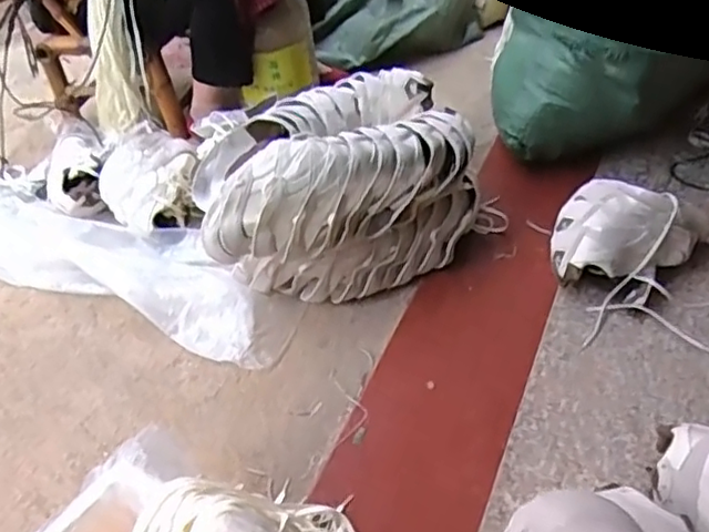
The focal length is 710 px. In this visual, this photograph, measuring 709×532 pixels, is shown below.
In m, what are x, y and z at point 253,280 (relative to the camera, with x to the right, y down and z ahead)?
(-0.169, 0.025, 1.173)

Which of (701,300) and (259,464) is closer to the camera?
(259,464)

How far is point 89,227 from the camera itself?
127.5cm

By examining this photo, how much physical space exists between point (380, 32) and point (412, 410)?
1086mm

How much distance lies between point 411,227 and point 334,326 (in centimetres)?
20.1

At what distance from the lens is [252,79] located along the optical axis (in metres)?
1.472

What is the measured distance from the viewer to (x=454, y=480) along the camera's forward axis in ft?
2.998

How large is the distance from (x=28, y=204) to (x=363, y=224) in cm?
77.2

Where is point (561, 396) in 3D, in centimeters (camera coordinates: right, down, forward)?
(29.8, 18.8, 101.9)

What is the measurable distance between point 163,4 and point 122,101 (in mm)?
241

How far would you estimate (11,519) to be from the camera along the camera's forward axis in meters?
0.960

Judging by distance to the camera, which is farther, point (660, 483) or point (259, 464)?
point (259, 464)

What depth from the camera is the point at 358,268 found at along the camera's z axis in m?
1.140

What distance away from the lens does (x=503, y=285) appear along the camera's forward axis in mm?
1175

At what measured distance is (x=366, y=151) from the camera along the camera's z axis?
104.4cm

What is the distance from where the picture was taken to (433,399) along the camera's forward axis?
1.003 meters

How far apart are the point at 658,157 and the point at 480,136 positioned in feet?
1.187

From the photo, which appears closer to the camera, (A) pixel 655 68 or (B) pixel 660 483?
(B) pixel 660 483

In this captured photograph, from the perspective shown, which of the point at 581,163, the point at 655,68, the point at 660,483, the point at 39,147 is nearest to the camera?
the point at 660,483

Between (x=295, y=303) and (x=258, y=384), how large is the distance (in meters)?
0.169

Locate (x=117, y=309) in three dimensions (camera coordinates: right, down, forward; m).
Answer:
(-0.404, 0.075, 1.203)

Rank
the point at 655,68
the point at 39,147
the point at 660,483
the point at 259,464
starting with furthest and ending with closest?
1. the point at 39,147
2. the point at 655,68
3. the point at 259,464
4. the point at 660,483

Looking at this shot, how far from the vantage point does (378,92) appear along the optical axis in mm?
1185
